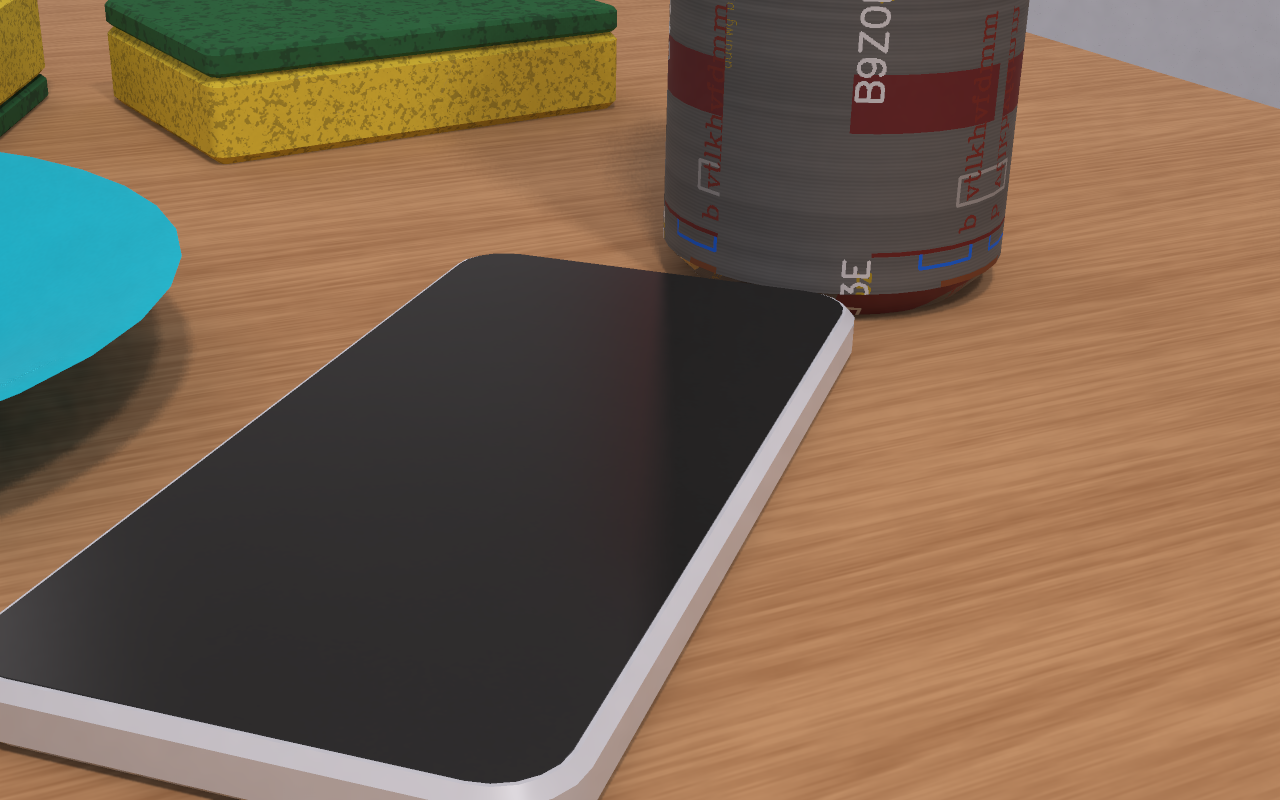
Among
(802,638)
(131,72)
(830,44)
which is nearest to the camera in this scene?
(802,638)

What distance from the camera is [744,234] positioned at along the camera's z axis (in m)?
0.29

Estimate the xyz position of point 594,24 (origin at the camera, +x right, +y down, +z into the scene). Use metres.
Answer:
(-0.011, -0.093, 0.419)

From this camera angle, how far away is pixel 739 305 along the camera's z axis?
280 millimetres

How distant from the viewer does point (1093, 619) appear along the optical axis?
20.6cm

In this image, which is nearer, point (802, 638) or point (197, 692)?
point (197, 692)

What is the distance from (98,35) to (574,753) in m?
0.39

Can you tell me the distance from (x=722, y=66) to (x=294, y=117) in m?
0.13

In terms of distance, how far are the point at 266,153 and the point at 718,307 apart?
0.481 feet

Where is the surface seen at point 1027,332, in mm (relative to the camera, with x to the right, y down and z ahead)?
(67, -12, 294)

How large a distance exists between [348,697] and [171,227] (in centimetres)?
12.6

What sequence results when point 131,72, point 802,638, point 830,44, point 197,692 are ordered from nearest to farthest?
point 197,692, point 802,638, point 830,44, point 131,72

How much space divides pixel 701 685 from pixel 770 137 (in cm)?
12.2

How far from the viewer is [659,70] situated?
1.552 feet

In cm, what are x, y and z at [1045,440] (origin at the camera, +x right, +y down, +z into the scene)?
(6.1, 0.6, 25.4)

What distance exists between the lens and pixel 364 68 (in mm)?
388

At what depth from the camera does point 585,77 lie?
423 millimetres

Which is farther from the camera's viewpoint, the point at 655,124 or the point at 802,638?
the point at 655,124

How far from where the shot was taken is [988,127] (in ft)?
0.95

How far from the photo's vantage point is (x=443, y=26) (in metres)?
0.40

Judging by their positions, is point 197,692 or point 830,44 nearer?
point 197,692

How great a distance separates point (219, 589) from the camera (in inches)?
7.56
